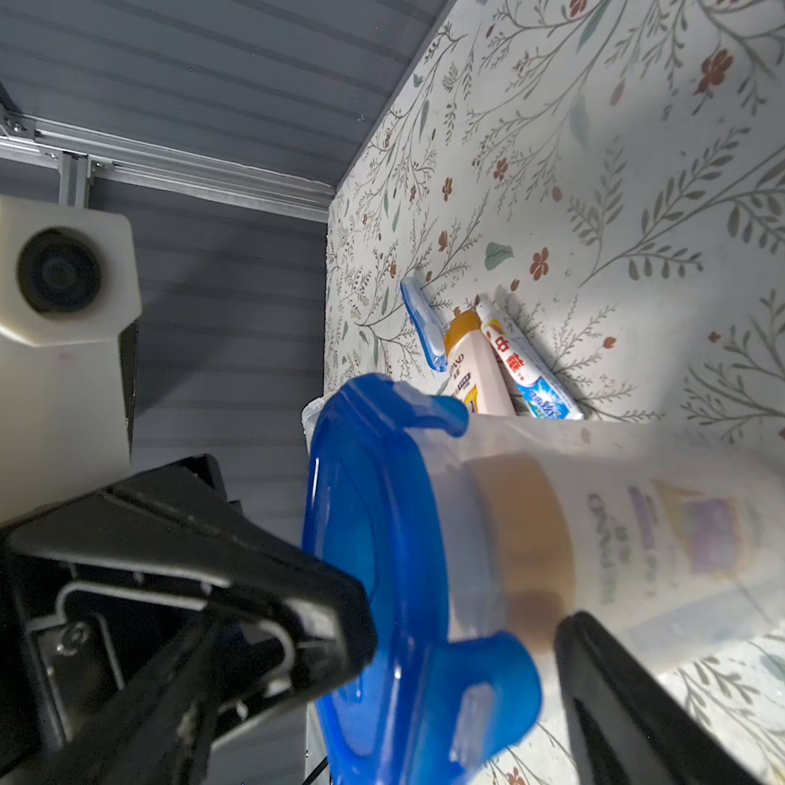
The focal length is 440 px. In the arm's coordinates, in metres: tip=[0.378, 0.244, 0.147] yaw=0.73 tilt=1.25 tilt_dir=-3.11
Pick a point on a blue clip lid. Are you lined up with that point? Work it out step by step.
Blue clip lid: at (402, 737)
Going straight down, the gripper lands at: (401, 636)
Error right in the image ≈ 0.009 m
Error up in the image ≈ -0.014 m
Image right, in the arm's axes = (cos(yaw), sin(yaw)) = (cos(0.73), sin(0.73)) = (0.745, 0.667)
Image up, in the arm's axes = (-sin(yaw), cos(yaw)) = (-0.667, 0.745)
Move = error right × image right + error up × image up = 0.009 × (0.745, 0.667) + (-0.014) × (-0.667, 0.745) = (0.016, -0.004) m
Goal = tip + move = (0.378, 0.244) + (0.016, -0.004) = (0.394, 0.240) m
Length of the move = √(0.016² + (-0.004)²) = 0.016 m
Lined up (within 0.02 m)? 0.016 < 0.02, so yes
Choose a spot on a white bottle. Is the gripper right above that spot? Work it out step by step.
White bottle: at (477, 385)
Going straight down, the gripper lands at: (401, 636)
Error right in the image ≈ -0.134 m (measured in the arm's xy plane; from this camera angle, the point appears right of the landing spot)
Error up in the image ≈ 0.085 m
Image right, in the arm's axes = (cos(yaw), sin(yaw)) = (cos(0.73), sin(0.73)) = (0.745, 0.667)
Image up, in the arm's axes = (-sin(yaw), cos(yaw)) = (-0.667, 0.745)
Move = error right × image right + error up × image up = -0.134 × (0.745, 0.667) + 0.085 × (-0.667, 0.745) = (-0.157, -0.026) m
Goal = tip + move = (0.378, 0.244) + (-0.157, -0.026) = (0.221, 0.218) m
Length of the move = √((-0.157)² + (-0.026)²) = 0.159 m
Lined up (within 0.02 m)? 0.159 ≥ 0.02, so no
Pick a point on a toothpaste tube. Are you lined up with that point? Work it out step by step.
Toothpaste tube: at (551, 401)
Going straight down, the gripper lands at: (401, 636)
Error right in the image ≈ -0.087 m (measured in the arm's xy plane; from this camera angle, the point appears right of the landing spot)
Error up in the image ≈ 0.070 m
Image right, in the arm's axes = (cos(yaw), sin(yaw)) = (cos(0.73), sin(0.73)) = (0.745, 0.667)
Image up, in the arm's axes = (-sin(yaw), cos(yaw)) = (-0.667, 0.745)
Move = error right × image right + error up × image up = -0.087 × (0.745, 0.667) + 0.070 × (-0.667, 0.745) = (-0.112, -0.006) m
Goal = tip + move = (0.378, 0.244) + (-0.112, -0.006) = (0.266, 0.238) m
Length of the move = √((-0.112)² + (-0.006)²) = 0.112 m
Lined up (within 0.02 m)? 0.112 ≥ 0.02, so no
